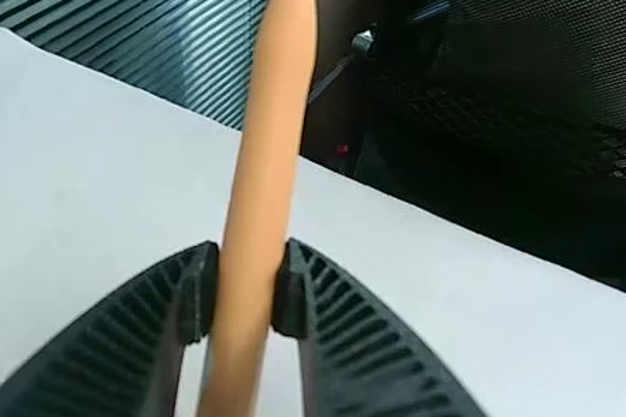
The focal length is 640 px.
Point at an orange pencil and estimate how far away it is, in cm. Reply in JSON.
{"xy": [255, 239], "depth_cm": 13.1}
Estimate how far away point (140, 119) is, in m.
0.606
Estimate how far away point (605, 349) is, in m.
0.452
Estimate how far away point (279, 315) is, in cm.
12.9
